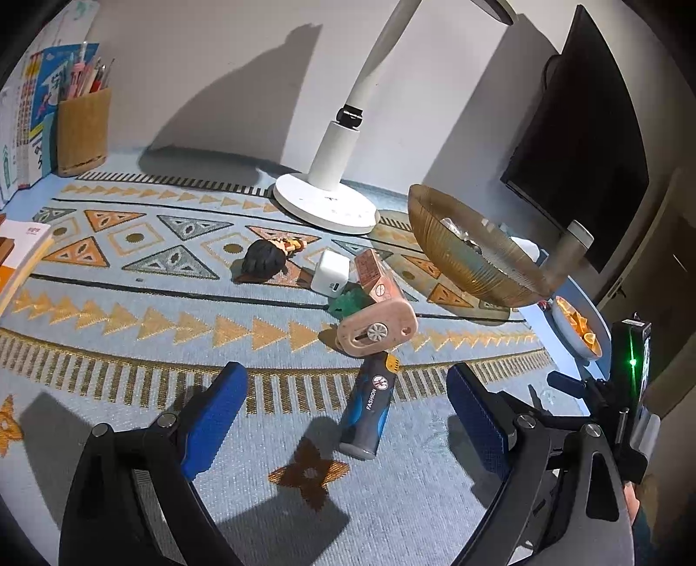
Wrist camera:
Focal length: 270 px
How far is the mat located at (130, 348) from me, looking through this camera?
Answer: The camera is 12.2 cm from the mat located at (130, 348).
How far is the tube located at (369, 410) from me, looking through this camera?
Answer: The camera is 14.9 cm from the tube located at (369, 410).
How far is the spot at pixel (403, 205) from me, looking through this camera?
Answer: The camera is 49.5 cm from the spot at pixel (403, 205).
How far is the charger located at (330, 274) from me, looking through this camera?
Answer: The camera is 21.5 cm from the charger located at (330, 274).
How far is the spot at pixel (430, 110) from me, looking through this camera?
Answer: The camera is 37.9 cm from the spot at pixel (430, 110).
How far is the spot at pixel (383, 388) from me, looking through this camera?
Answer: The camera is 16.6 cm from the spot at pixel (383, 388).
